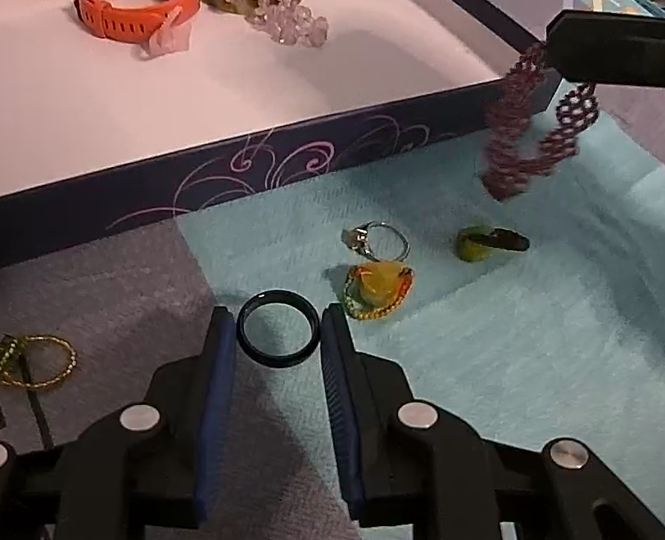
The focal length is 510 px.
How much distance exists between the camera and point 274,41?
0.778 ft

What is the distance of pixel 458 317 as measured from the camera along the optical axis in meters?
0.17

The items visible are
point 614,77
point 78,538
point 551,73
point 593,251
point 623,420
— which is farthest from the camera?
point 551,73

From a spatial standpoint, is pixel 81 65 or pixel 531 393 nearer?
pixel 531 393

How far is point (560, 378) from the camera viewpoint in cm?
16.1

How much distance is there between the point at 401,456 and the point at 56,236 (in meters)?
0.12

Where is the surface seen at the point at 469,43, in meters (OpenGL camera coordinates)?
(0.086, 0.133, -0.275)

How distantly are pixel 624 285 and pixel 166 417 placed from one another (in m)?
0.19

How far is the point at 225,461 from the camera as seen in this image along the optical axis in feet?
0.42

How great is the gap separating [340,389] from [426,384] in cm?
6.2

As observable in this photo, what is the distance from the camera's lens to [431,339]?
16.1 centimetres

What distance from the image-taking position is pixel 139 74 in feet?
0.67

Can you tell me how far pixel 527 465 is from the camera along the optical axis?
0.258 ft

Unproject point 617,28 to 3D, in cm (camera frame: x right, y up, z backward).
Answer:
(8.0, 6.1, -11.0)

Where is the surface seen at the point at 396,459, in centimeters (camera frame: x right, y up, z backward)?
(1.1, -3.1, -7.8)

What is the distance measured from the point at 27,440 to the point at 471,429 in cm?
11.3

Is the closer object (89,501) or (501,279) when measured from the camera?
(89,501)

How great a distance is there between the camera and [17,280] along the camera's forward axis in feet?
0.46

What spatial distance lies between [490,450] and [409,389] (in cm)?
2.1

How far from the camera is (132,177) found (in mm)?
140

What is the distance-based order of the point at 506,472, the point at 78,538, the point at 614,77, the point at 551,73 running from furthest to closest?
the point at 551,73, the point at 614,77, the point at 506,472, the point at 78,538

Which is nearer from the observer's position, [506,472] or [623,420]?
[506,472]

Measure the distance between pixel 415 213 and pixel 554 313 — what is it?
0.218ft
